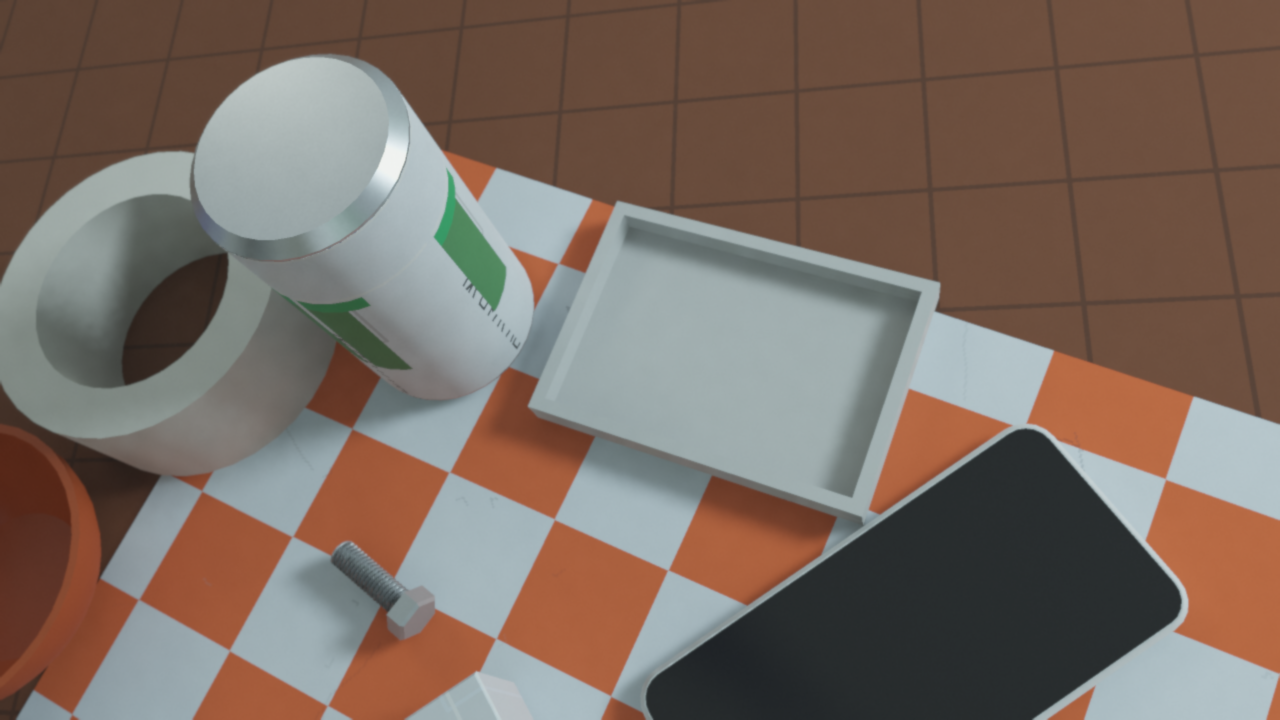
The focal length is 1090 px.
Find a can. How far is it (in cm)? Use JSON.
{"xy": [362, 225], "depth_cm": 29.0}
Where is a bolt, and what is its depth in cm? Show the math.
Location: (386, 591)
Endpoints: (336, 547), (425, 625)
Apparent span = sqrt((425 - 336)^2 + (625 - 547)^2) = 118 px
True span ≈ 4.2 cm
Distance = focal length * true span / apparent span = 1090 * 4.2 / 118 = 38.8 cm
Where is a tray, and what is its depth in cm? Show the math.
Location: (739, 357)
Endpoints: (576, 296), (902, 404)
Apparent span = sqrt((902 - 576)^2 + (404 - 296)^2) = 343 px
True span ≈ 11.9 cm
Distance = focal length * true span / apparent span = 1090 * 11.9 / 343 = 37.8 cm
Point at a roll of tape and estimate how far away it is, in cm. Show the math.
Location: (93, 310)
Endpoints: (50, 208), (241, 459)
Apparent span = sqrt((241 - 50)^2 + (459 - 208)^2) = 315 px
True span ≈ 11.9 cm
Distance = focal length * true span / apparent span = 1090 * 11.9 / 315 = 41.2 cm
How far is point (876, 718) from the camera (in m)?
0.320
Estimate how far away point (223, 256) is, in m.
0.445
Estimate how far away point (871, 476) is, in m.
0.343
